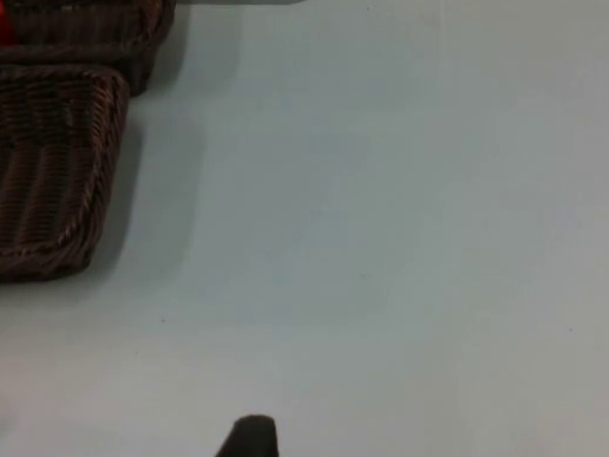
How far away from the viewer does the spot at pixel 164,319 sit? Answer in a sentence.
The spot at pixel 164,319 lies at roughly 18.6 in from the camera.
How far away from the viewer does the spot at pixel 67,335 sit? Answer in a sentence.
The spot at pixel 67,335 lies at roughly 18.4 in from the camera.
How far away from the viewer does the spot at pixel 119,109 sit? Answer in a sentence.
The spot at pixel 119,109 lies at roughly 20.5 in from the camera.
How far away from the viewer does the spot at pixel 30,432 sit? Answer in a sentence.
The spot at pixel 30,432 lies at roughly 16.6 in from the camera.
